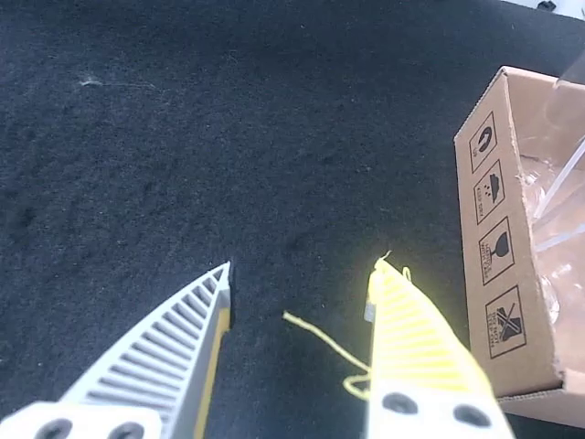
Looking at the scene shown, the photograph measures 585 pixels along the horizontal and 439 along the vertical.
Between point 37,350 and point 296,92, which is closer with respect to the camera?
point 37,350

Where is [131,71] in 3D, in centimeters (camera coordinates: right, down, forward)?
(-9.2, -8.7, 25.5)

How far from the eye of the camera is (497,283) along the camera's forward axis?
0.166 metres

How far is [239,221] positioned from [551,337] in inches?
5.18

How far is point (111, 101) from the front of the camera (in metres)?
0.239

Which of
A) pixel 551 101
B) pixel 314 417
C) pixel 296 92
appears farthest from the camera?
pixel 296 92

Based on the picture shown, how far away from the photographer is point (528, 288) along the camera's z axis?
0.146m

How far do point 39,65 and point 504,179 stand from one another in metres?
0.262

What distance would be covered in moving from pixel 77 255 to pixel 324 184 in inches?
4.86

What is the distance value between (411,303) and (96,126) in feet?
0.626

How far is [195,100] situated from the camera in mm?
246

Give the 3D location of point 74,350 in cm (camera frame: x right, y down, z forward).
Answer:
(-8.0, 5.2, 16.0)

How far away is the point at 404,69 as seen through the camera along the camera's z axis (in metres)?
0.286

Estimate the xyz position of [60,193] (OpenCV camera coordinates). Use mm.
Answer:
(-106, -10, 200)

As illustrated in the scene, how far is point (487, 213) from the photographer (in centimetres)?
18.8

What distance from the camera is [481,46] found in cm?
31.3

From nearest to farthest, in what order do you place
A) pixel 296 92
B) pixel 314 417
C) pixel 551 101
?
1. pixel 314 417
2. pixel 551 101
3. pixel 296 92

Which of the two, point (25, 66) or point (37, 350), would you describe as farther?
point (25, 66)

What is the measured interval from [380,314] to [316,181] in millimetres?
118

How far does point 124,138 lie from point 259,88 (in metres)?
0.087

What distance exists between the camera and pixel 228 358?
0.541 feet

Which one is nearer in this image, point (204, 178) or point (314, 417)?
point (314, 417)

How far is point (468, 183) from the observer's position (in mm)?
215
